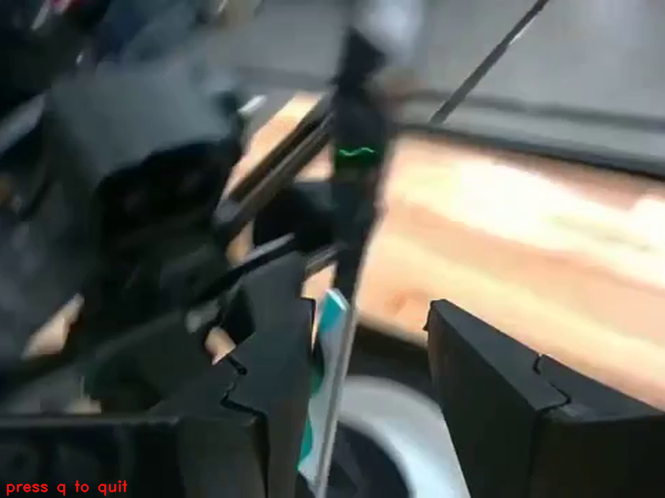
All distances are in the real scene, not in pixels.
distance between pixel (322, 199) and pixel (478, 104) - 2131 mm.
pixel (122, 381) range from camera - 129 mm.
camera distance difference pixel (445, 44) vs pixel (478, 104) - 461 mm.
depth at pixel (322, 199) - 188 mm.
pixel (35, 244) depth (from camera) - 171 mm.
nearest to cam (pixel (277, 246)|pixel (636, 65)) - Pixel (277, 246).
